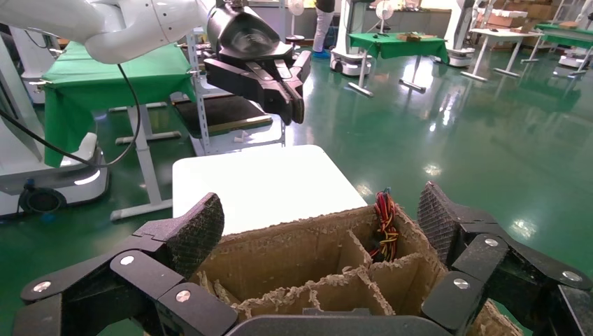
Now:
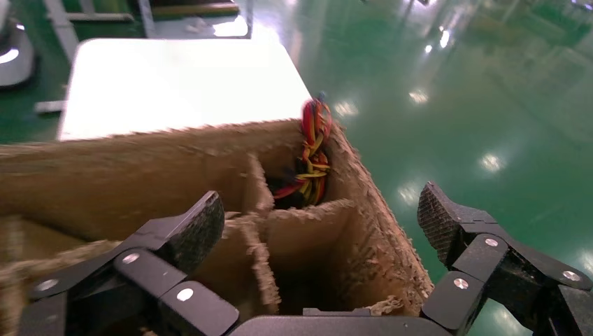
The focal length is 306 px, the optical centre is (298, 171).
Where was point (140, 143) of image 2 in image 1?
[285, 228]
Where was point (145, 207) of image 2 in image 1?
[278, 273]
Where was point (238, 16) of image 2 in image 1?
[272, 125]
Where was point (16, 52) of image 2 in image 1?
[98, 172]
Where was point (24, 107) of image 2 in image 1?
[99, 216]
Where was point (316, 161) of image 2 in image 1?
[389, 231]
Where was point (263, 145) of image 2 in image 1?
[353, 224]
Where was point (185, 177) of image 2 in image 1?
[306, 249]
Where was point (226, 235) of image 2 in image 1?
[347, 281]
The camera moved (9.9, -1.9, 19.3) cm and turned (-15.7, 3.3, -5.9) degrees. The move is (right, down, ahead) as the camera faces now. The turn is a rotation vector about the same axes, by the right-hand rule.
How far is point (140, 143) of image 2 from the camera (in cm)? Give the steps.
In image 1: (285, 228)
Lens distortion: small
Without the rotation = (285, 228) rotated by (15.7, -3.3, 5.9) degrees = (266, 141)
Disparity in x = 266 - 140 = 126 px
Pixels from centre = 266 - 298 = -32 px
Depth = (focal length * move right - pixels from centre * move ahead) / disparity = (306 * 9.9 - (-32) * 19.3) / 126 = (3029.4 - (-617.6)) / 126 = 3647 / 126 = 28.9 cm
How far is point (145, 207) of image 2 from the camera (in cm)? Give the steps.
In image 1: (278, 273)
Lens distortion: small
Without the rotation = (278, 273) rotated by (15.7, -3.3, 5.9) degrees = (256, 183)
Disparity in x = 256 - 145 = 111 px
Pixels from centre = 256 - 298 = -42 px
Depth = (focal length * move right - pixels from centre * move ahead) / disparity = (306 * 9.9 - (-42) * 19.3) / 111 = (3029.4 - (-810.6)) / 111 = 3840 / 111 = 34.6 cm
